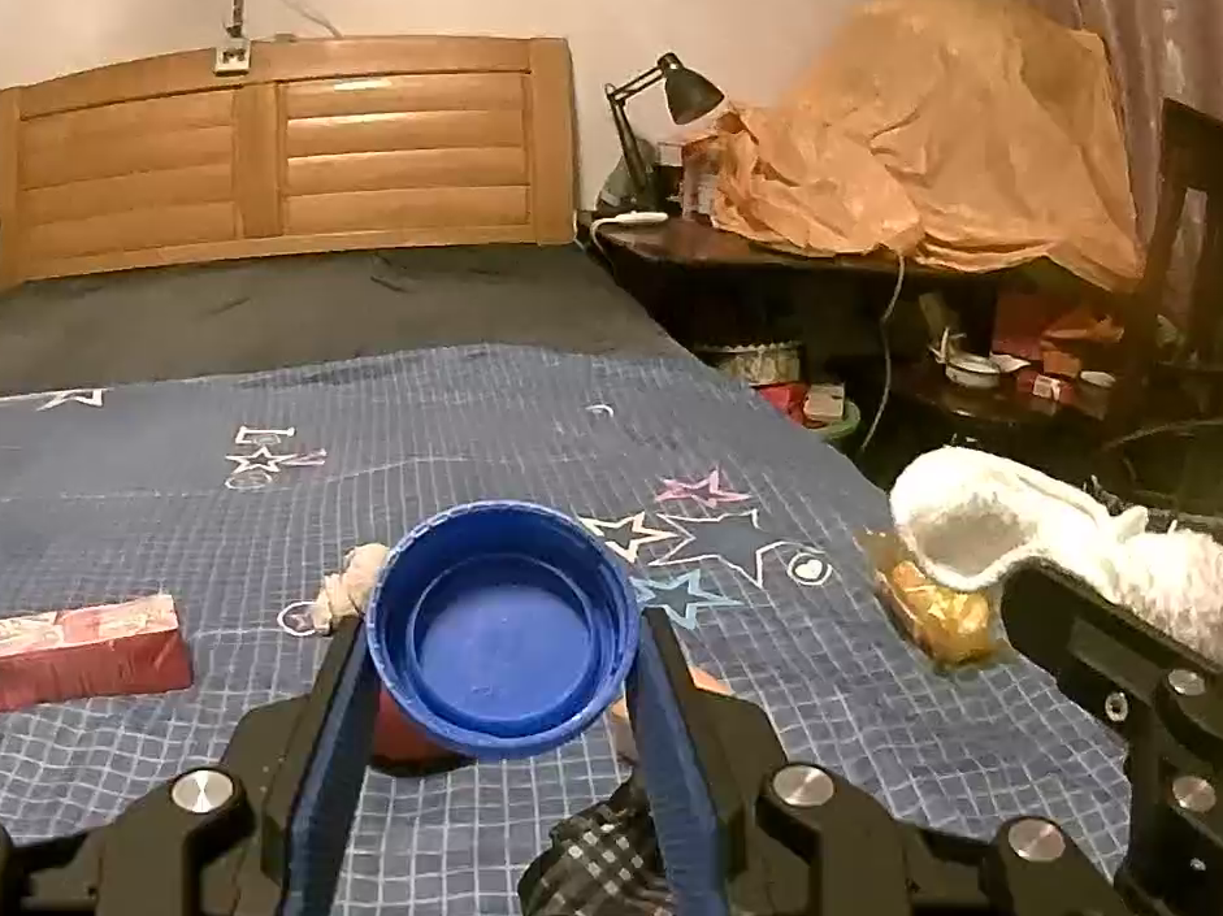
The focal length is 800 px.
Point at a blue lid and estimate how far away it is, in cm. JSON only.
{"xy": [502, 619], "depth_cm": 11.7}
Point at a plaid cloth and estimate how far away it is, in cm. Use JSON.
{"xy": [597, 899], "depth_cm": 24.3}
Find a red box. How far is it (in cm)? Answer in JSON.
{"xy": [105, 647], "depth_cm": 38.2}
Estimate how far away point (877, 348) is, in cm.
142.6
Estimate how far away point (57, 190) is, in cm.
168.9
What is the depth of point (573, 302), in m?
1.351
